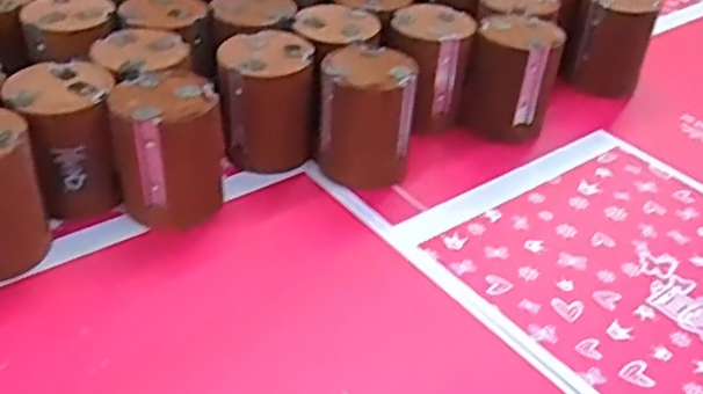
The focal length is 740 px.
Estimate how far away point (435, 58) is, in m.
0.68
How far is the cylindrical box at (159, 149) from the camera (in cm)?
59.4
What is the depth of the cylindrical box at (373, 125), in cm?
64.1
